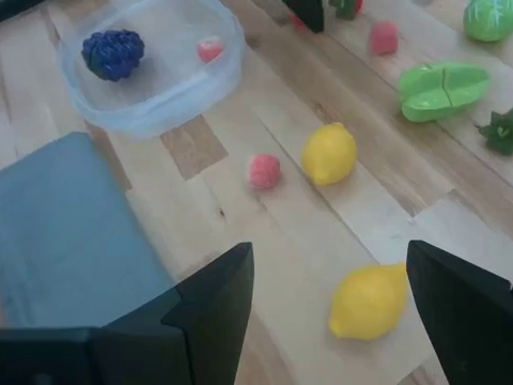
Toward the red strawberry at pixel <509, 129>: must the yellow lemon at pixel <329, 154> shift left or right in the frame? Right.
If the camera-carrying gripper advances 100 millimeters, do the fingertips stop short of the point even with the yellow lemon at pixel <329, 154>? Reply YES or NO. YES.
